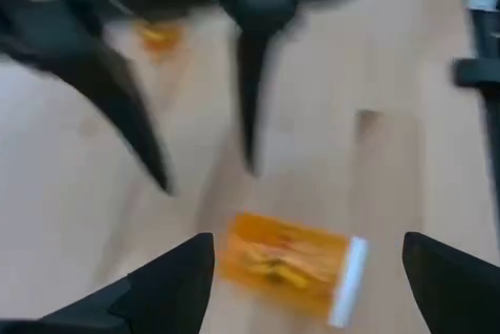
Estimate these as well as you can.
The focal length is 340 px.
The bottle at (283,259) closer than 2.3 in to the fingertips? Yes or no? No
